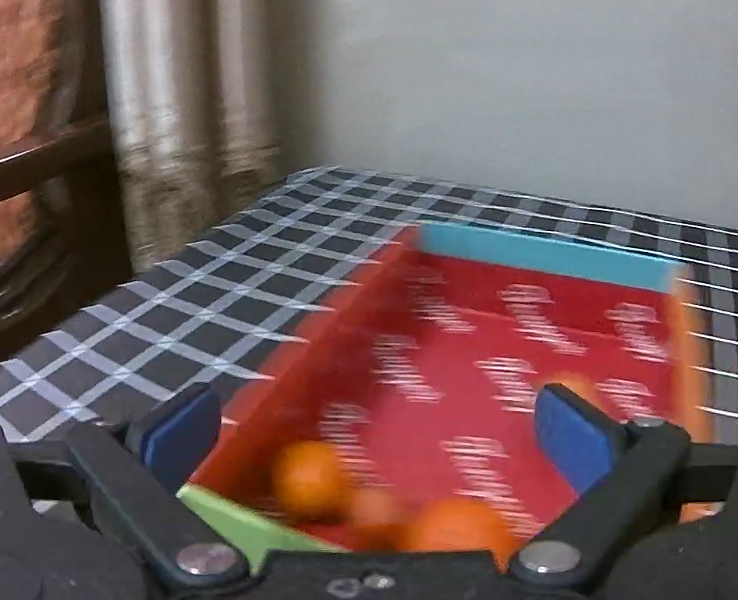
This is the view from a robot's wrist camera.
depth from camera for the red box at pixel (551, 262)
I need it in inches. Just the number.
12.8

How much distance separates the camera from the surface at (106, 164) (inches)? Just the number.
26.0

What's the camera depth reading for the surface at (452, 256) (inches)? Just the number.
13.7

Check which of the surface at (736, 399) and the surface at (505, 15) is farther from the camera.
surface at (505, 15)

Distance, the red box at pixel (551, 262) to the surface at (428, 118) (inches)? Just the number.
12.6

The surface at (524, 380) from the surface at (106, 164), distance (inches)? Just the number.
23.1

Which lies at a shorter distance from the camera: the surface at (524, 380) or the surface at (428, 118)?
surface at (524, 380)

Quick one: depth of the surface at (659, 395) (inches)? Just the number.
10.9

